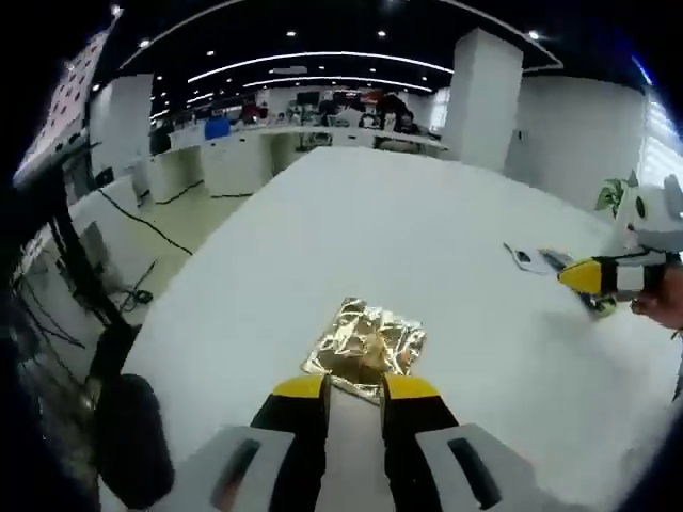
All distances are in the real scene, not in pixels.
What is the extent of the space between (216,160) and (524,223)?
282.6cm

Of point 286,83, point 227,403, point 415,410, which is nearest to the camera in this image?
point 415,410

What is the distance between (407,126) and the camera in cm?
271.8

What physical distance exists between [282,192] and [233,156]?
93.37 inches

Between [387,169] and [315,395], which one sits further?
[387,169]

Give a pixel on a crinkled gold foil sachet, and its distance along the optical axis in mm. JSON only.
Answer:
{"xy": [366, 347], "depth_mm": 133}

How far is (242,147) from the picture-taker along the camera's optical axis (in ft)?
6.562

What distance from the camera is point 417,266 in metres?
0.210

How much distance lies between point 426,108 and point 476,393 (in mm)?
6163

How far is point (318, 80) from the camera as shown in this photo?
3.867m

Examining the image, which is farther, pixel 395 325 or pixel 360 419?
pixel 395 325

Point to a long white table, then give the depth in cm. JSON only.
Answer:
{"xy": [427, 245], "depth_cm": 24.2}

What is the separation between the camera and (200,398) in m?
0.096

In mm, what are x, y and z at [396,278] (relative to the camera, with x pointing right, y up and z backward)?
(39, -7, -193)

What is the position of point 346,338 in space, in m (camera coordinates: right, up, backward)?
(-0.003, -0.043, -0.138)

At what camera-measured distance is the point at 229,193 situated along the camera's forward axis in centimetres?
231.1

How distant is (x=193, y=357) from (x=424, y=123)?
6.122 metres

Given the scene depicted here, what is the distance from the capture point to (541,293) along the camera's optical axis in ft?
0.605

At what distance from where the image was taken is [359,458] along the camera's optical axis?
0.082 m
